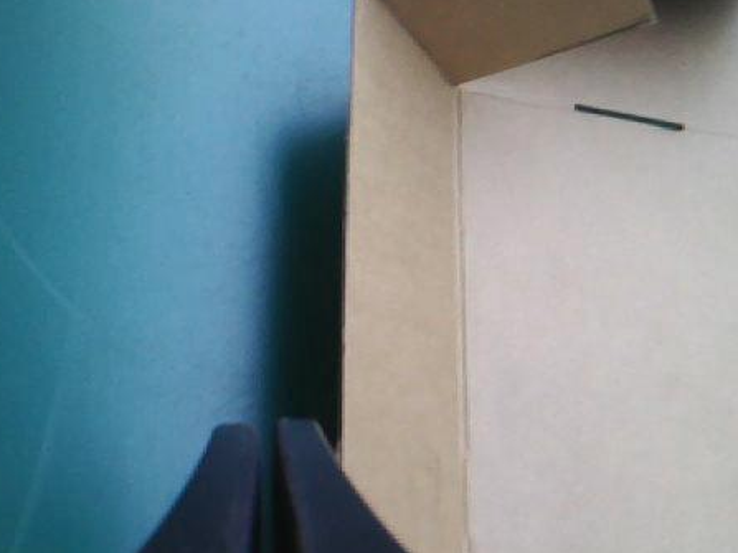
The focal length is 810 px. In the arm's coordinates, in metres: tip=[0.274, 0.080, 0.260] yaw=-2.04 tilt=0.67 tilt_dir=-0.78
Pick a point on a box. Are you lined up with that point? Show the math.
Box: pixel (568, 309)
Where the gripper would land if lowered straight down: (148, 492)
Error right in the image ≈ 0.183 m
Error up in the image ≈ 0.071 m
Image right, in the arm's axes = (cos(yaw), sin(yaw)) = (cos(-2.04), sin(-2.04)) = (-0.452, -0.892)
Image up, in the arm's axes = (-sin(yaw), cos(yaw)) = (0.892, -0.452)
Move = error right × image right + error up × image up = 0.183 × (-0.452, -0.892) + 0.071 × (0.892, -0.452) = (-0.019, -0.195) m
Goal = tip + move = (0.274, 0.080) + (-0.019, -0.195) = (0.255, -0.115) m
Length of the move = √((-0.019)² + (-0.195)²) = 0.196 m
Lined up (within 0.02 m)? 0.196 ≥ 0.02, so no
